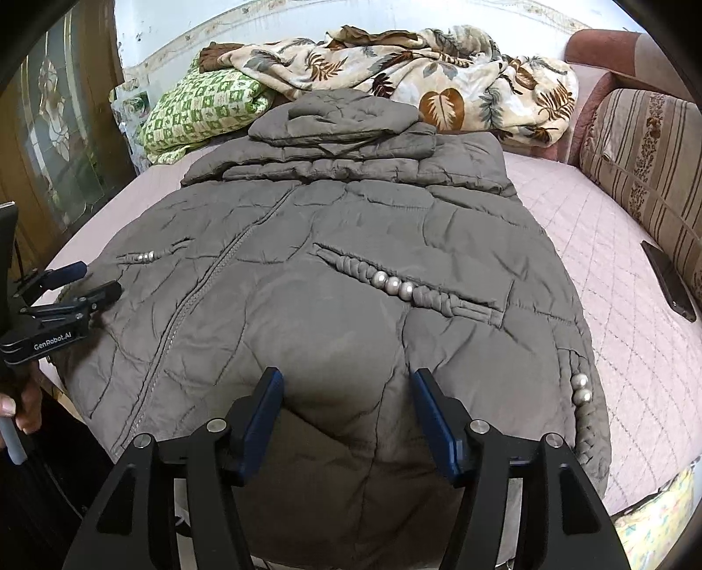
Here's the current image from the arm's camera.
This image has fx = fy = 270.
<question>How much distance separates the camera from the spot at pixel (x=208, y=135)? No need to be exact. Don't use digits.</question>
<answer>Sixty centimetres.</answer>
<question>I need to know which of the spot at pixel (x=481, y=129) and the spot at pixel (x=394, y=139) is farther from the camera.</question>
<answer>The spot at pixel (x=481, y=129).</answer>
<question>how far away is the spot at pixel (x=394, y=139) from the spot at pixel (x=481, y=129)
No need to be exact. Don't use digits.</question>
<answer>Thirty-five centimetres.</answer>
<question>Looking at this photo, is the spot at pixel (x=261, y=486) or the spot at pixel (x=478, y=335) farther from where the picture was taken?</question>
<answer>The spot at pixel (x=478, y=335).</answer>
